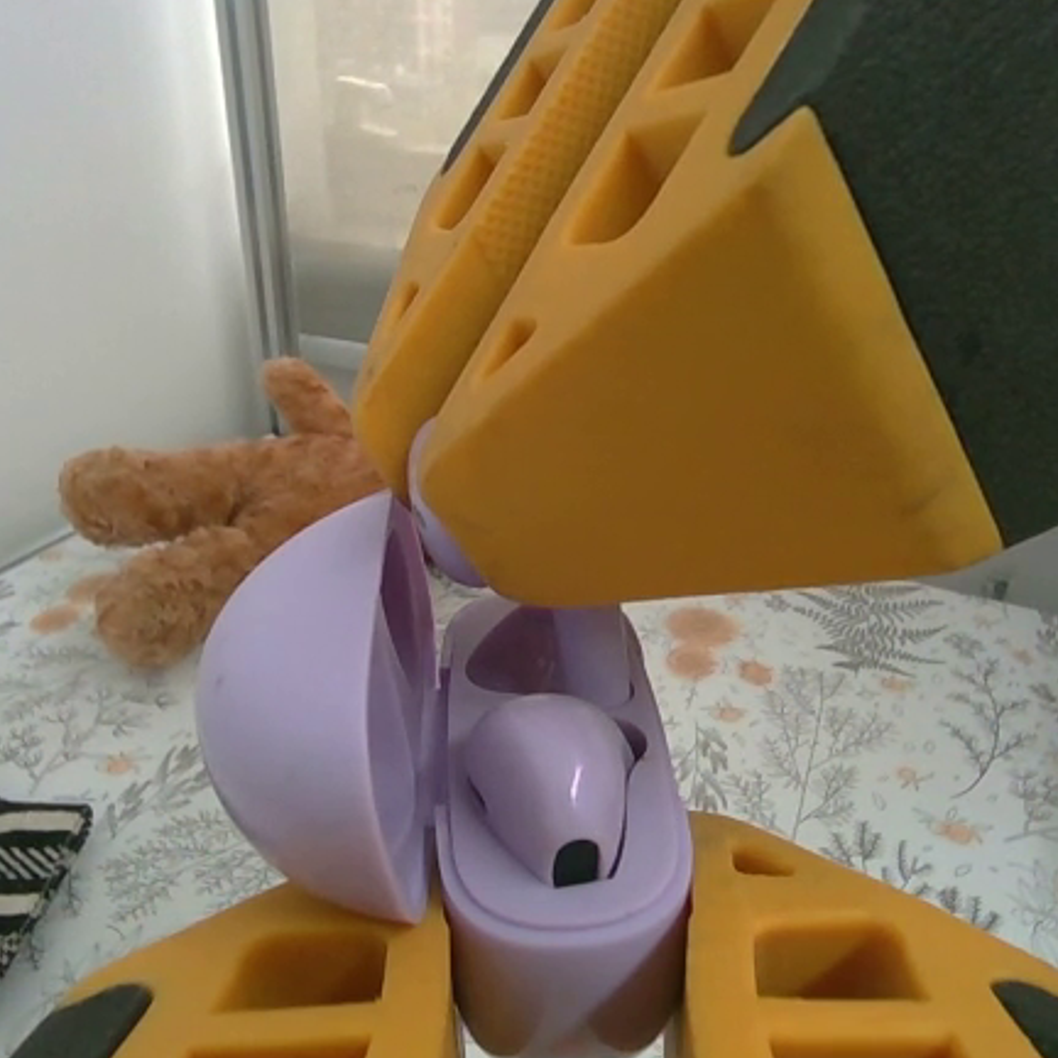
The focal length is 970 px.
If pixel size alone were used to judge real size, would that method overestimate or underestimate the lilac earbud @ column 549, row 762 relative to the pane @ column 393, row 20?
overestimate
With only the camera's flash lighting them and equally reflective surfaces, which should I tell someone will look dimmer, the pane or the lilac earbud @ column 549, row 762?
the pane
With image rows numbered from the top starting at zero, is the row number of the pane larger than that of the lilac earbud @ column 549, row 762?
no
